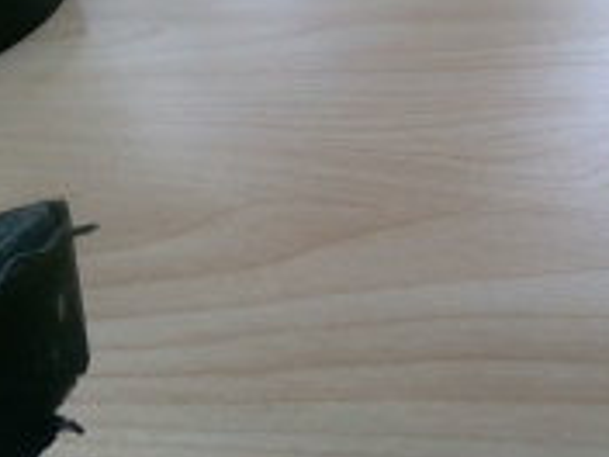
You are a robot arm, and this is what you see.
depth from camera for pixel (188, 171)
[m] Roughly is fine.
0.22 m.
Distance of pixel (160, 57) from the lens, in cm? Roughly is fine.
27 cm.
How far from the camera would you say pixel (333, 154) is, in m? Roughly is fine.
0.21 m.
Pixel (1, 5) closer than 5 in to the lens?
No.
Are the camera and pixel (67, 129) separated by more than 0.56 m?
No.
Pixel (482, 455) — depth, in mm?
139 mm.
